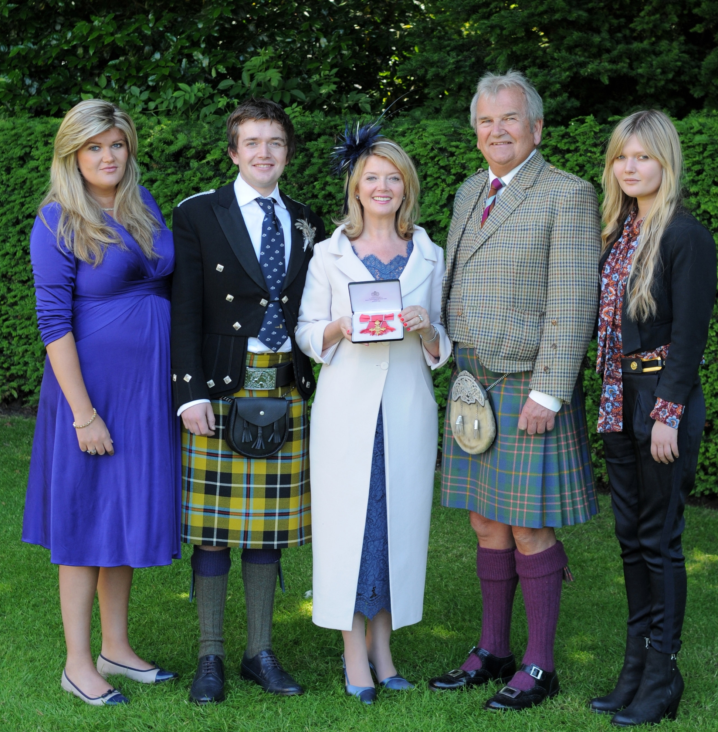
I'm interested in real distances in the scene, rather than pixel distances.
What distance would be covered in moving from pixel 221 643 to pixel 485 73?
15.4 feet

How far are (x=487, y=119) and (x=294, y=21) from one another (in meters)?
5.57

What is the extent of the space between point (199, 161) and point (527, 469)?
423cm

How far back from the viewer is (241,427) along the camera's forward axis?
3.02 metres

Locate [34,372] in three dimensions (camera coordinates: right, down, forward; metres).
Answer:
(-2.70, 0.05, 7.41)

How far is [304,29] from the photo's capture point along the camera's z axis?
7766 millimetres

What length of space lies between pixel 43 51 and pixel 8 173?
1421mm

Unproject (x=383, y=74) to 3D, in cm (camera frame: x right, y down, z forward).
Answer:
(22, -265, 806)

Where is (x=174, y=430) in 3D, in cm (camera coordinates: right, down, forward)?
(-64, 22, 308)

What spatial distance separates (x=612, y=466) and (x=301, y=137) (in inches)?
148

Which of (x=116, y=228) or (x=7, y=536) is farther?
(x=7, y=536)

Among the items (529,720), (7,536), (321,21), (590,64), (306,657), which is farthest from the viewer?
(321,21)

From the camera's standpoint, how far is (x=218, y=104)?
6491 millimetres

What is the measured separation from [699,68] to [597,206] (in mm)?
3658

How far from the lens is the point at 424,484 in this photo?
3.10m

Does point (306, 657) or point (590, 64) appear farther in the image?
point (590, 64)

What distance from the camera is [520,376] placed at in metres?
2.97

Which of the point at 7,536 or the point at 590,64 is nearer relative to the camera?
the point at 7,536

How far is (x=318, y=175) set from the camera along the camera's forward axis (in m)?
5.91

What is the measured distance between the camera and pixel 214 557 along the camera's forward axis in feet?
10.3

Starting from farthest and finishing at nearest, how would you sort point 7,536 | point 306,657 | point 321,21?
point 321,21
point 7,536
point 306,657

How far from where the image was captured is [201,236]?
120 inches

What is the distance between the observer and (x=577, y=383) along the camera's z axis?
3.01 metres
